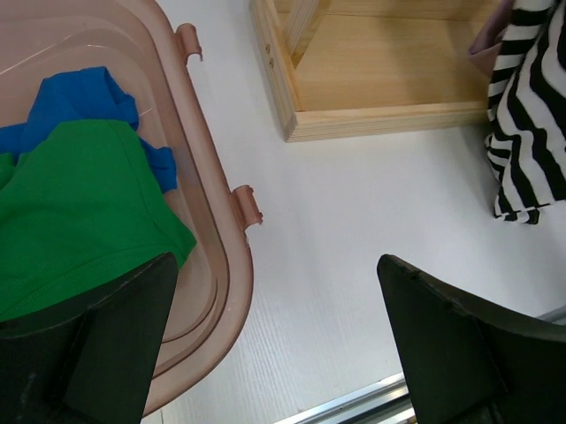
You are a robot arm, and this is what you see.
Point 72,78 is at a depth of 36 centimeters.
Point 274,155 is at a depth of 46 centimeters.
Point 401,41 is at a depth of 59 centimeters.
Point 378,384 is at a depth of 40 centimeters.
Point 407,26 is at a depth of 60 centimeters.
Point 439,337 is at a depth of 9 centimeters.
